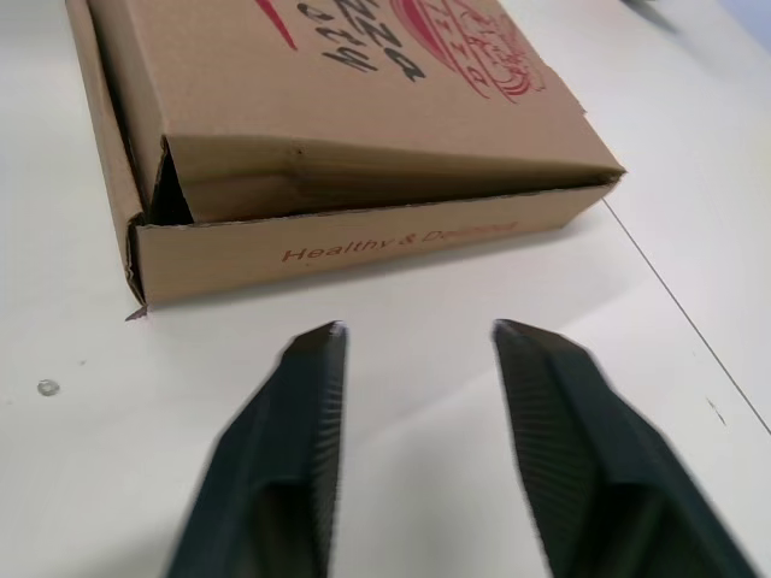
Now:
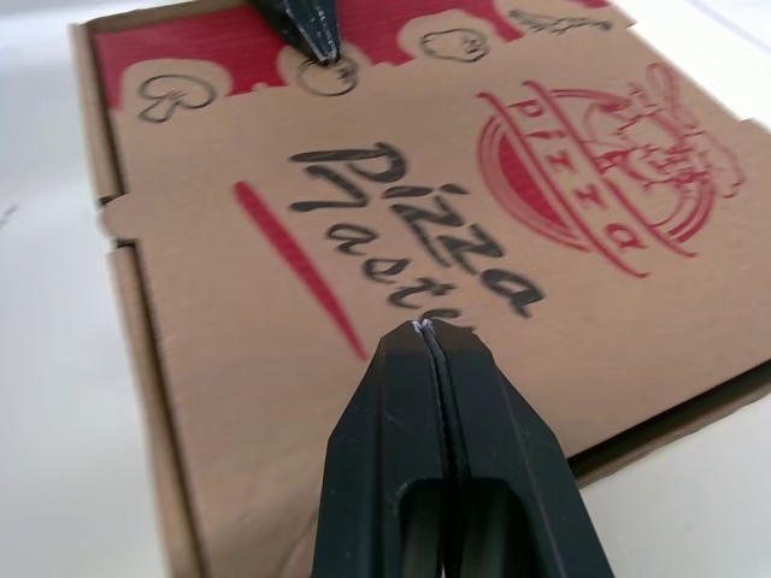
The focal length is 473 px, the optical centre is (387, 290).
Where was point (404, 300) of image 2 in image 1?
moved
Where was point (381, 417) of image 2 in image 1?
on the gripper
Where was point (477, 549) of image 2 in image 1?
on the gripper
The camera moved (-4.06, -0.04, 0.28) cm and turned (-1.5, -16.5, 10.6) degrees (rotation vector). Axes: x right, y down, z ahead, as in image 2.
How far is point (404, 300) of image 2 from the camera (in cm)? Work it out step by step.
Match in image 1: it moved, so can't triangulate
Depth by eye ≈ 11.3 cm
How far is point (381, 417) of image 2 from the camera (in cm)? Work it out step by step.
Match in image 1: it moves with the camera, so can't triangulate
Depth by eye ≈ 6.6 cm
